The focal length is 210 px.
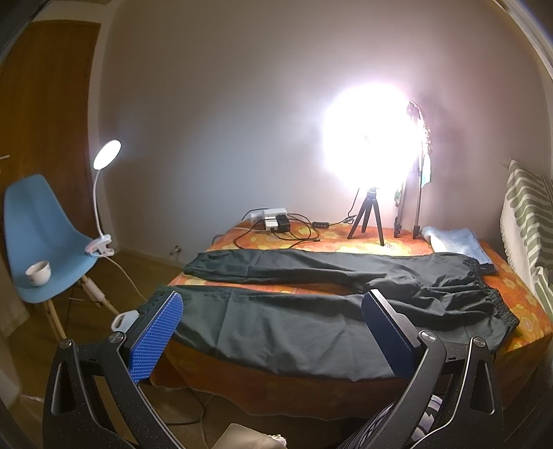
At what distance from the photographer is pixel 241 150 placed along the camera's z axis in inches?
31.85

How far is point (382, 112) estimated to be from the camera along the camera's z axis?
590 millimetres

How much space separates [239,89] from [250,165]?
32.5 centimetres

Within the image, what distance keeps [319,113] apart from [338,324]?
0.670 meters

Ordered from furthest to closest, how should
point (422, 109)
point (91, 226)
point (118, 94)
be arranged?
point (91, 226) → point (118, 94) → point (422, 109)

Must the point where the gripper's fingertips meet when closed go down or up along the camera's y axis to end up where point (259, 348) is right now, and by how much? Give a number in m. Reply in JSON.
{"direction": "down", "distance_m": 0.156}

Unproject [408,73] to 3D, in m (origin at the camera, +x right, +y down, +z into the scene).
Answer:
(0.495, -0.562, 0.492)

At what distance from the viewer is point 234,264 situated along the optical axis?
546 mm

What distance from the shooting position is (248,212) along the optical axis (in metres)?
0.865

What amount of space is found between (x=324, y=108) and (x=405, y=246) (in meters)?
0.549

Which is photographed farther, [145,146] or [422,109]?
[145,146]

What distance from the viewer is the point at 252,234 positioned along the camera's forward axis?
0.771 metres

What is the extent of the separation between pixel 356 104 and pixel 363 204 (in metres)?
0.360

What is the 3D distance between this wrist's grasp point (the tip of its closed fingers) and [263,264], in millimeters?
420

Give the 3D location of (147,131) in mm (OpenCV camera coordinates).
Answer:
(-688, -527, 919)

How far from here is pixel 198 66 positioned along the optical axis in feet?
2.324

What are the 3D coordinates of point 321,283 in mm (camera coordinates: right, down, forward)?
(107, 123, 446)

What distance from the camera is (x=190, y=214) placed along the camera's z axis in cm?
101.4

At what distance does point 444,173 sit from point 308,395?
0.847 meters

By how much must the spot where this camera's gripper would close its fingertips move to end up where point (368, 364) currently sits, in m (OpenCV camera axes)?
(0.139, 0.166, 0.106)

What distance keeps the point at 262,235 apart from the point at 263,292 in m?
0.338

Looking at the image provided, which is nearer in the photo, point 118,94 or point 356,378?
point 356,378

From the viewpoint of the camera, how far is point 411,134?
1.763 ft

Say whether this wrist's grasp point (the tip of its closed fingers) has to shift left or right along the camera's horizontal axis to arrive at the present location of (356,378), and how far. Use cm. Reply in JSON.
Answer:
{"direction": "right", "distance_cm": 11.6}

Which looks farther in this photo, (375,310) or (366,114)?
(366,114)

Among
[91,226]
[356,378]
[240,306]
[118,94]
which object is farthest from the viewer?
[91,226]

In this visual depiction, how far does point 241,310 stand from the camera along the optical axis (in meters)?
0.385
